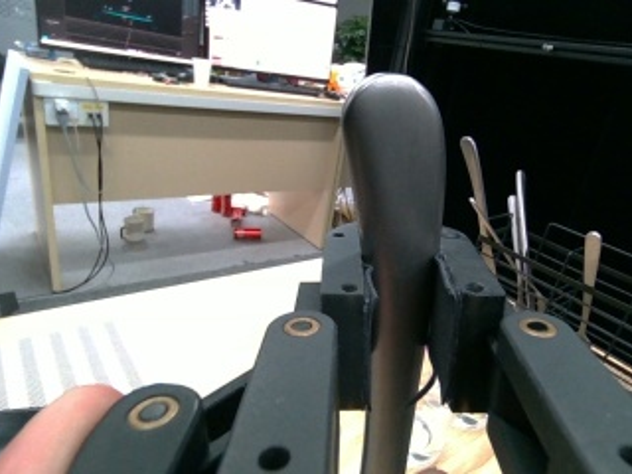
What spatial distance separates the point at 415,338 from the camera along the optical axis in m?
0.095

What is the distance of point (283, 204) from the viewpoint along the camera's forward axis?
2.490 meters

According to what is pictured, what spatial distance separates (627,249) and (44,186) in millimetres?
1741

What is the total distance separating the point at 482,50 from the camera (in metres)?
1.345

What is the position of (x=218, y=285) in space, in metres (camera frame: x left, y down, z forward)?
(0.120, 0.060, 0.546)

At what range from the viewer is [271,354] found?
0.213 feet

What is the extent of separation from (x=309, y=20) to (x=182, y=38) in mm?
577

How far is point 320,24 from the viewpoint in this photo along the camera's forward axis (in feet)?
6.703

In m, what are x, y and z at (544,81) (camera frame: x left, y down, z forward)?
(-0.665, -0.453, 1.189)

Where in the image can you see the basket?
(607,297)

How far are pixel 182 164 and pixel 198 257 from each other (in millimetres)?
474

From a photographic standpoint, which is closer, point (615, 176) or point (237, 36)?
point (615, 176)

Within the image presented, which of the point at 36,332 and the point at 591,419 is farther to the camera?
the point at 36,332

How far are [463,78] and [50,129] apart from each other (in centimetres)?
132.8

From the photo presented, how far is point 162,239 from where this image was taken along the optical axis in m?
2.079

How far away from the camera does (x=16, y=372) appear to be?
379 mm

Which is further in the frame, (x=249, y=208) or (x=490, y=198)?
(x=249, y=208)

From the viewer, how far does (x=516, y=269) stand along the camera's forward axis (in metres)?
0.458
